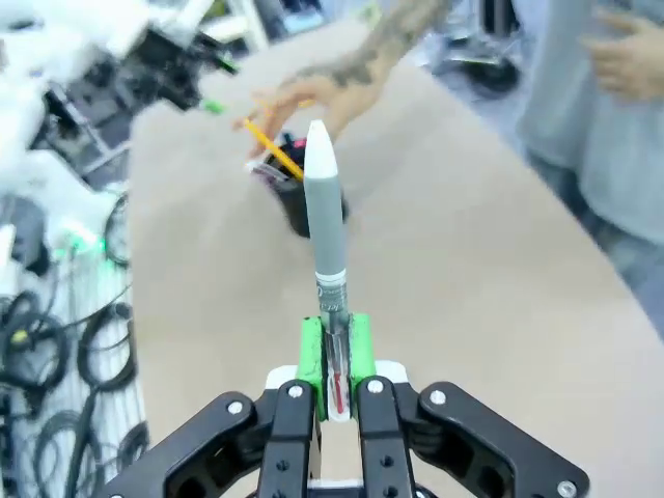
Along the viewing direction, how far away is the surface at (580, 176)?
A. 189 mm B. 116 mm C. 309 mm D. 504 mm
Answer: D
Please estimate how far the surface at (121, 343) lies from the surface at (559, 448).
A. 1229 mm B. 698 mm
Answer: B
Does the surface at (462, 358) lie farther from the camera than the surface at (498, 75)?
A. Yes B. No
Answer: B
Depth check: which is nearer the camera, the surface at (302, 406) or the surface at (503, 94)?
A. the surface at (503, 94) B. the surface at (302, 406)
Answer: B
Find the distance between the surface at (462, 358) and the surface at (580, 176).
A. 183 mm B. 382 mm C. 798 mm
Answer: B
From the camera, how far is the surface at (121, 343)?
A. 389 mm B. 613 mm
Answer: B
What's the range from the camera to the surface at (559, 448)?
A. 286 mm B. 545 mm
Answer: A
